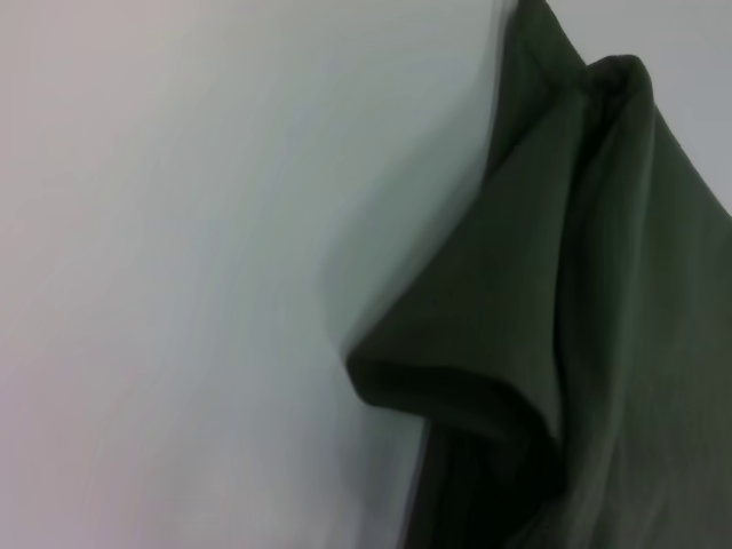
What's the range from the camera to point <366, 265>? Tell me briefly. The camera sees point <366, 265> at a depth of 19.5 cm.
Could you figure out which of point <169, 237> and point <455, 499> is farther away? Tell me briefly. Given point <169, 237> and point <455, 499>, the farther one from the lens is point <455, 499>.
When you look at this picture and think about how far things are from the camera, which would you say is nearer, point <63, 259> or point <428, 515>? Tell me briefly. Of point <63, 259> and point <428, 515>, the shallower in depth is point <63, 259>.
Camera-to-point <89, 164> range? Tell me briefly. The range from the camera to point <89, 164> is 14.4 cm.
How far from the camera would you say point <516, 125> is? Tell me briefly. From where the picture was taken, point <516, 125> is about 24.4 cm away.
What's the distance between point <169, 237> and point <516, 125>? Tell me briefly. The vector from point <169, 237> to point <516, 125> has a length of 13.8 cm.
